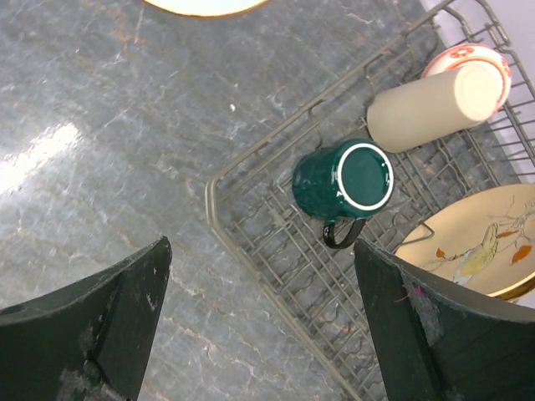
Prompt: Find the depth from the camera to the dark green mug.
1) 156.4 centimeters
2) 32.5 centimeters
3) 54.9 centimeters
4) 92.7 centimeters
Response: 2

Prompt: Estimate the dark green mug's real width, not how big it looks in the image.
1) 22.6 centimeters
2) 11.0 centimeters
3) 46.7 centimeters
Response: 2

